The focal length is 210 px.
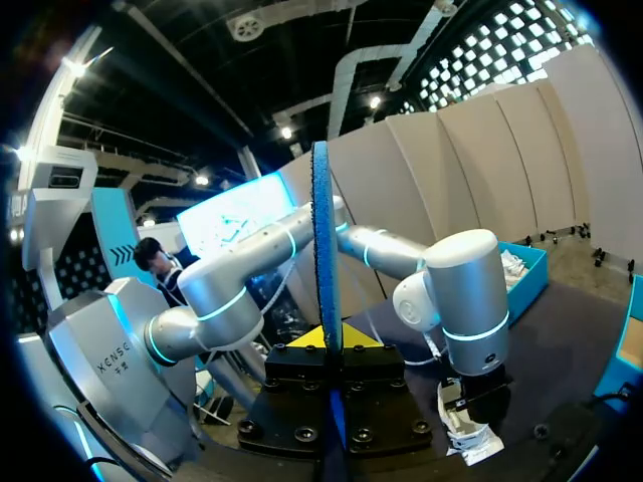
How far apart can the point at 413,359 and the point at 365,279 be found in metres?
1.55

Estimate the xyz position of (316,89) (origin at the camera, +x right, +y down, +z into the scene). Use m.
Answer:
(-0.483, -3.974, 4.256)

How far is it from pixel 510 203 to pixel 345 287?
2.16 metres

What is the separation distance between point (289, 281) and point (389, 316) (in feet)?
5.18

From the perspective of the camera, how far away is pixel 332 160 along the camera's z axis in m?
1.89

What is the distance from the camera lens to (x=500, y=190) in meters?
1.80

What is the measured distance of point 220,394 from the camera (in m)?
1.69

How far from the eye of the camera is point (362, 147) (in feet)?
5.96

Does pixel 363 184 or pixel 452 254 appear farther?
pixel 363 184

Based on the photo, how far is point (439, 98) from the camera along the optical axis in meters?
3.62

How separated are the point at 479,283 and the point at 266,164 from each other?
6616 mm

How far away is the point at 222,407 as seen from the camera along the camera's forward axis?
1434 millimetres

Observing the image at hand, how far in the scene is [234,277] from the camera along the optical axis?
1.160ft

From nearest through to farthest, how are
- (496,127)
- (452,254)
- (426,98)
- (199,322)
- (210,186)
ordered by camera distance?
(452,254), (199,322), (496,127), (426,98), (210,186)

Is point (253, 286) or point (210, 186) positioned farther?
point (210, 186)

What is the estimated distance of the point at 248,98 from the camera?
3670mm

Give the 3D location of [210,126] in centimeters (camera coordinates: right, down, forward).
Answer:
(-282.0, -271.9, 355.9)

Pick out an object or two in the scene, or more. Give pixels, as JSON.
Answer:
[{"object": "insole", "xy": [324, 252]}]
